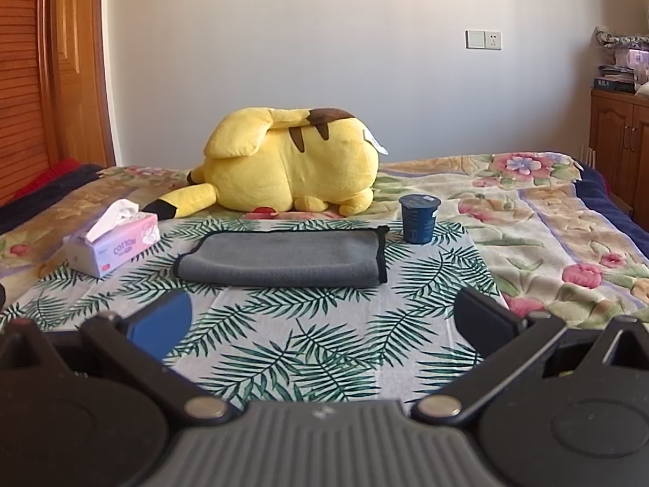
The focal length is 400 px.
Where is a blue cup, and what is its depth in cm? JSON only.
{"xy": [416, 207], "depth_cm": 60.1}
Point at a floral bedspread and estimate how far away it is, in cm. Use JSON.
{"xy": [551, 253], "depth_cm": 58.2}
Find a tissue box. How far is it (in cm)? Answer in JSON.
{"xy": [97, 258], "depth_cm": 51.4}
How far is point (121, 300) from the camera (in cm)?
45.5
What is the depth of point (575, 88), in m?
1.573
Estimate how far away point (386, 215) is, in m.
0.792
